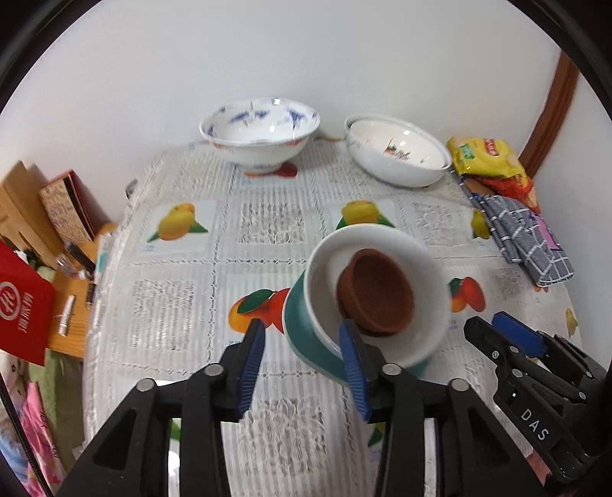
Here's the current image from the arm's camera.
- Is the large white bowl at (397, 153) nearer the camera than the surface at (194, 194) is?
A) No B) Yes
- A
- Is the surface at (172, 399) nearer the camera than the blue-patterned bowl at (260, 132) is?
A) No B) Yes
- B
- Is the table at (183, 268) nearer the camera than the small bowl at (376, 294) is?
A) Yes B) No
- B
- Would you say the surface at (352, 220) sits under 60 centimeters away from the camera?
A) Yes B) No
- A
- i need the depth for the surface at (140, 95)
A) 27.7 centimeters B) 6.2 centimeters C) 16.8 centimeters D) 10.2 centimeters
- A
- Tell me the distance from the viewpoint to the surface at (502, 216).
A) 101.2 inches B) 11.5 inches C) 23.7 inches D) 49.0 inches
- B
